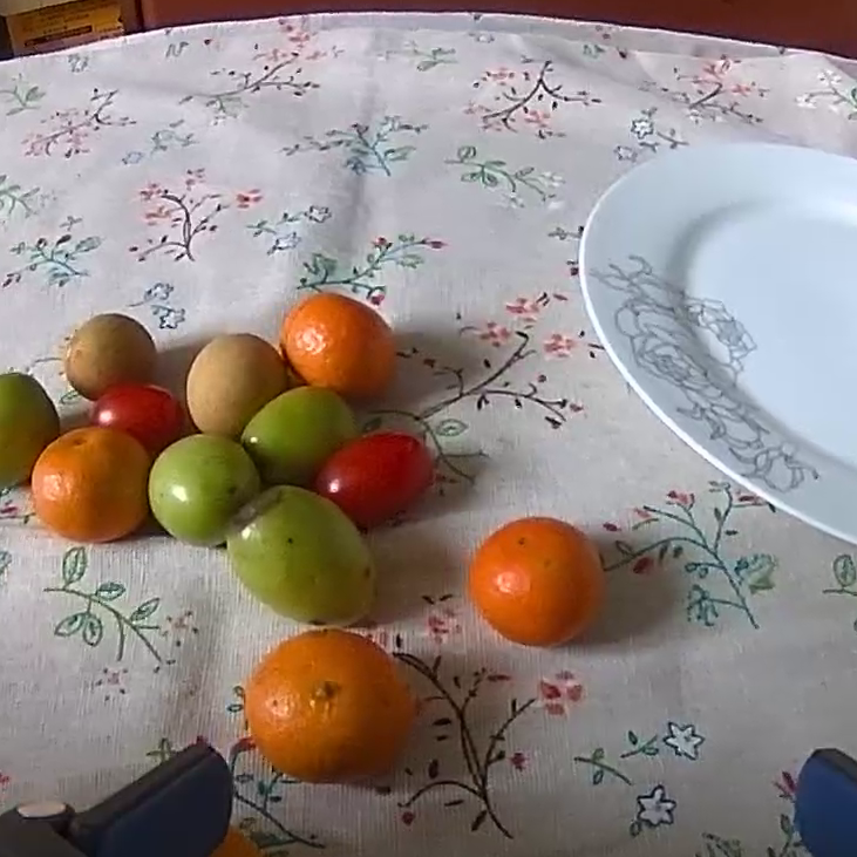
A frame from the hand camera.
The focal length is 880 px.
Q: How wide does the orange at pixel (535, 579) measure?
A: 1.2 inches
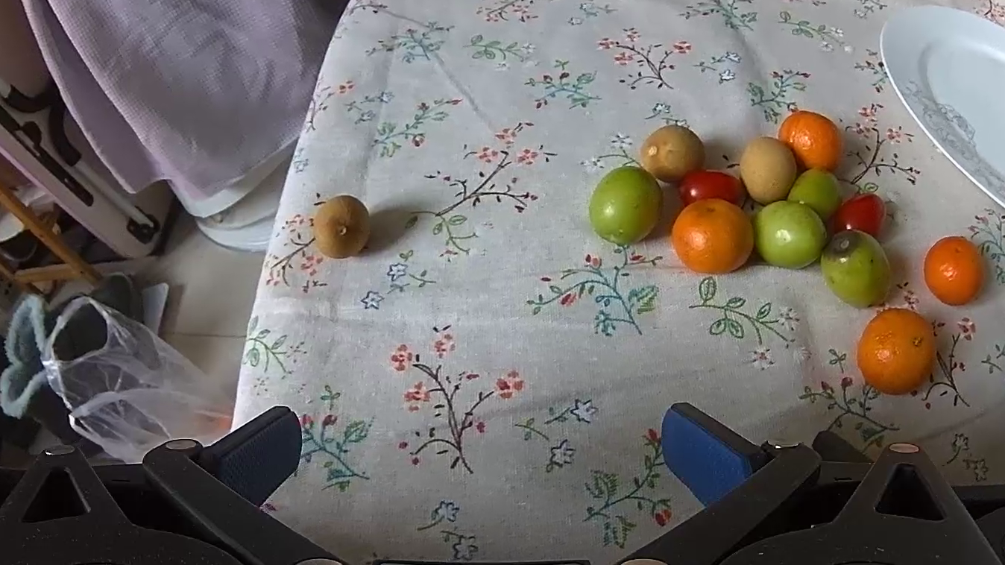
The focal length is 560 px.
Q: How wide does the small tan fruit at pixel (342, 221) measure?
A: 1.0 inches
